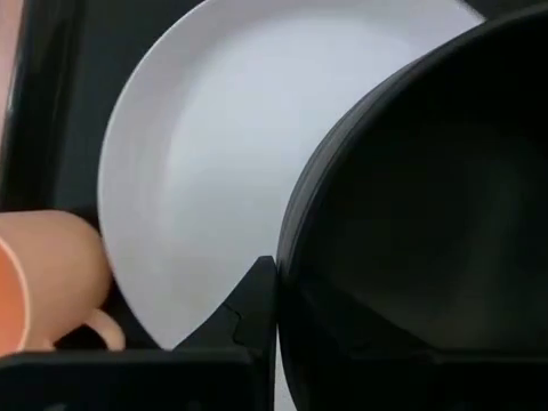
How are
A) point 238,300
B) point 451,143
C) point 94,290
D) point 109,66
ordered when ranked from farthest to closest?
point 109,66 → point 94,290 → point 451,143 → point 238,300

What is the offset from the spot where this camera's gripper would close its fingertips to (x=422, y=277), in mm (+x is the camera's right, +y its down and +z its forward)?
(55, 8, 36)

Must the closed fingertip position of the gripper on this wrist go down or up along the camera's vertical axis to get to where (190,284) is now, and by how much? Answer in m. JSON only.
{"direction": "down", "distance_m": 0.034}

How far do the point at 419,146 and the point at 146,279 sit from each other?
0.18 m

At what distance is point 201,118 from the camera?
9.85 inches

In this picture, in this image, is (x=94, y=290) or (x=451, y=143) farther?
(x=94, y=290)

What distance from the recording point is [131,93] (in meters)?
0.23

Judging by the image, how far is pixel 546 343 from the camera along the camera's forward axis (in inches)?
5.72

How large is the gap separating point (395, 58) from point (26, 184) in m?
0.27

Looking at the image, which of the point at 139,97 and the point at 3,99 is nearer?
the point at 139,97

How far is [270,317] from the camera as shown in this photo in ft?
0.23

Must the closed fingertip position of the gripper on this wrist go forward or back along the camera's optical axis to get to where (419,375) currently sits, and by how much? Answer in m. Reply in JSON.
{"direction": "back", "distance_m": 0.071}

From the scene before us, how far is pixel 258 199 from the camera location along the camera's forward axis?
0.26 metres

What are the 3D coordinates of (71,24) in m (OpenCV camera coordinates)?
(-0.152, -0.136, 0.266)

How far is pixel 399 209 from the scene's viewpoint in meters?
0.14

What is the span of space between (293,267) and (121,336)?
0.20 meters

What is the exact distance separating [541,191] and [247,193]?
16.3cm

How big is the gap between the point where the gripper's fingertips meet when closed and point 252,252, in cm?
14.8

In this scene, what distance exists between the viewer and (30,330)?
17.3cm

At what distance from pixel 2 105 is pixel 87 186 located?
0.10 m

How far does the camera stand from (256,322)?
0.07m

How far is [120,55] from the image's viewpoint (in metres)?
0.27

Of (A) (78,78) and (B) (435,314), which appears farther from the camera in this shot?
(A) (78,78)

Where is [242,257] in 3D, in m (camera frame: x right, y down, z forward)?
(-0.022, 0.036, 0.256)

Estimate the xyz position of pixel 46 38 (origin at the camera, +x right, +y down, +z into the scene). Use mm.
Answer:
(-166, -122, 256)

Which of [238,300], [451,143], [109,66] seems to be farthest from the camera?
[109,66]
